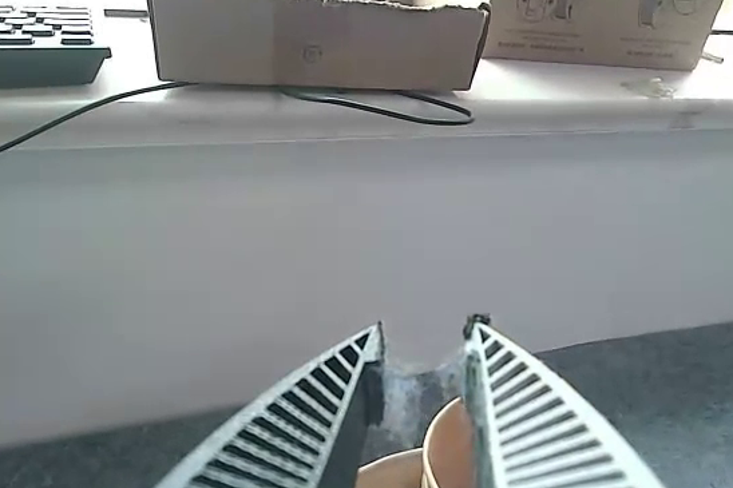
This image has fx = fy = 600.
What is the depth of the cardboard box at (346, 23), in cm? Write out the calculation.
Actual span ≈ 18.1 cm
Opposite edges: (150, 15), (486, 30)
Apparent span = √((486 − 150)² + (30 − 15)²) = 336 px
Depth = focal length × actual span ÷ apparent span = 600 × 18.1 ÷ 336 = 32.3 cm
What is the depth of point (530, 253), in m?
0.514
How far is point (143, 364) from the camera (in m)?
0.451
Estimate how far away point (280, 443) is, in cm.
9.8
